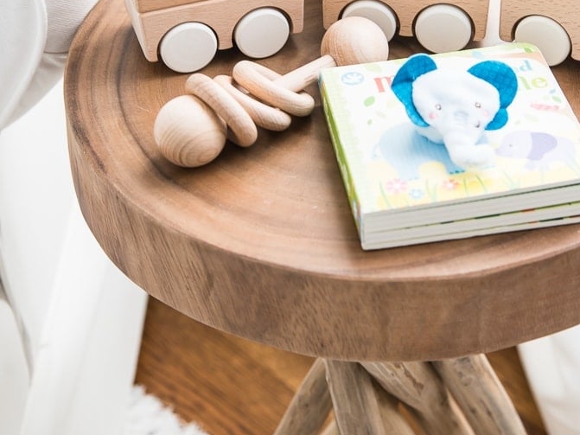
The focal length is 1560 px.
Q: The wooden rattle toy located at (257, 99) to point (573, 143), how far? Report lengths in inches. Round it. Tell me briefly.
A: Close to 7 inches.
Q: distance from camera to the wooden rattle toy? Report lengths in inches. Round it. Tell me briefly.
A: Estimated at 36 inches.
Q: Say the depth of the wooden rattle ring located at (270, 88). Report lengths in inches. Round it. Tell me briefly.
A: Estimated at 36 inches.
Q: I want to know how far the board book is from the camera. Report lengths in inches. Round it. Tell me briefly.
A: Looks like 33 inches.
Q: I need the actual distance from the wooden rattle ring located at (270, 88) to point (489, 86), not the on-screen one. Report lengths in inches. Round it. Tell me briefly.
A: I'd say 5 inches.
Q: How far is the board book located at (427, 174) located from point (245, 224)? Report lengths in inches. Round it. Tell me briefly.
A: They're about 4 inches apart.
